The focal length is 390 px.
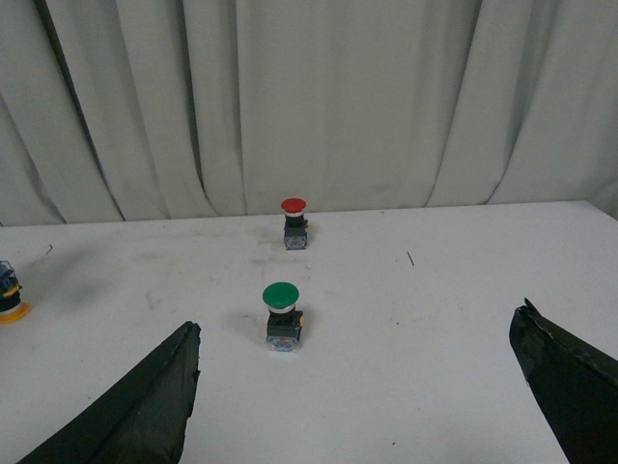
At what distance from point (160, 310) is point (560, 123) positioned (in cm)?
67.7

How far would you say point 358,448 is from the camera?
335 millimetres

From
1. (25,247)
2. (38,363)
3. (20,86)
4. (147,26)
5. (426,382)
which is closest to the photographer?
(426,382)

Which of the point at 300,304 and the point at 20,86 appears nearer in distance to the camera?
the point at 300,304

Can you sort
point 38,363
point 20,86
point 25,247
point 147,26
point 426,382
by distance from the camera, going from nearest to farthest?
1. point 426,382
2. point 38,363
3. point 147,26
4. point 20,86
5. point 25,247

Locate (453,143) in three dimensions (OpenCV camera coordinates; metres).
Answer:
(0.236, -0.153, 0.629)

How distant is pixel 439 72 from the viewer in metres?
0.574

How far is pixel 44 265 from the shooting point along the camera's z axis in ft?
1.955

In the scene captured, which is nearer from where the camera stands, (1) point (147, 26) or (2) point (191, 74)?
(1) point (147, 26)

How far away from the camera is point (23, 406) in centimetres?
38.2

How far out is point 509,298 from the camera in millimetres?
498

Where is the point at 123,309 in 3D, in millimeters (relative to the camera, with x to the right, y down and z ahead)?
(-245, 96, 502)

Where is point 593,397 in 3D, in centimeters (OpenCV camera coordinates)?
(5.6, 3.2, 7.5)

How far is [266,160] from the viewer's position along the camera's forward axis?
63.7 centimetres

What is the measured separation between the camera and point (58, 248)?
636mm

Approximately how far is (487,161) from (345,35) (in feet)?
1.056

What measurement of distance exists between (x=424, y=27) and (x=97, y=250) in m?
0.606

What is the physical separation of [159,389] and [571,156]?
30.63 inches

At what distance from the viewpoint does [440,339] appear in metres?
0.440

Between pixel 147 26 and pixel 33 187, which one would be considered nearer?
pixel 147 26

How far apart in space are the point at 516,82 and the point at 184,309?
0.589 meters

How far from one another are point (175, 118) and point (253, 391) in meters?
0.415

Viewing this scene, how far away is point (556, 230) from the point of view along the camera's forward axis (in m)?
0.638
